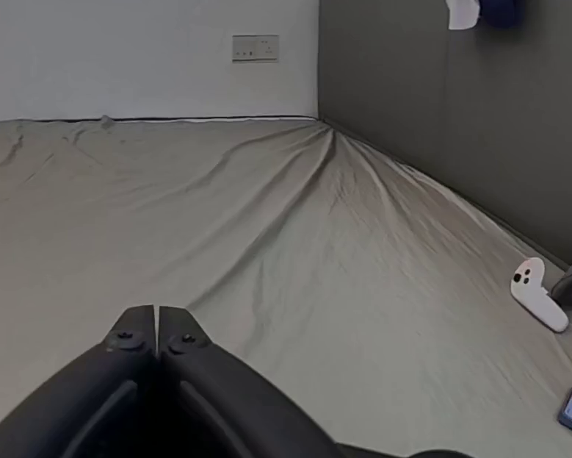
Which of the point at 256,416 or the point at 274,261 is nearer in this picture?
the point at 256,416

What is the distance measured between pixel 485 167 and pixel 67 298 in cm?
78.5

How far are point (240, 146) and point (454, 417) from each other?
908mm

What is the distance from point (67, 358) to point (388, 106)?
0.995 meters

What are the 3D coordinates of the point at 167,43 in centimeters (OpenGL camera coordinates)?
(-39.3, 64.4, -130.1)

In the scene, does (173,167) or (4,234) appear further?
(173,167)

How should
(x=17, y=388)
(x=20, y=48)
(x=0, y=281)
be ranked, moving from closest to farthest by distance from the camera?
(x=17, y=388) < (x=0, y=281) < (x=20, y=48)

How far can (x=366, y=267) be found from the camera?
658mm

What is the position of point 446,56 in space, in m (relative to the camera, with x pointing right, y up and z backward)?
(0.375, 0.350, -0.843)

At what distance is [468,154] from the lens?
0.849 m

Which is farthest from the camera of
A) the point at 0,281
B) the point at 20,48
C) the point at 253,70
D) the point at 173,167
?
the point at 253,70

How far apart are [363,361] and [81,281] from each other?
38.9cm

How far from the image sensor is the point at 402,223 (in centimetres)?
80.3

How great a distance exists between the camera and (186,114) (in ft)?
4.744

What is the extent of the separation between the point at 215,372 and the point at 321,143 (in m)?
1.185

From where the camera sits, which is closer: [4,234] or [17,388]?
[17,388]

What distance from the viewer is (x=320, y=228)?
760mm

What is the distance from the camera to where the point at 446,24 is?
0.813 meters

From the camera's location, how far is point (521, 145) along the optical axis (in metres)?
0.704

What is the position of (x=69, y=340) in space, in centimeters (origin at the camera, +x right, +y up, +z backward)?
(-24.3, -14.3, -43.9)

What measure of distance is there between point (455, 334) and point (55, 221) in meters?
0.670

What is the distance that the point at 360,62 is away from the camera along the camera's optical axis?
1.205 m

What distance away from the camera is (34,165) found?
0.885 meters
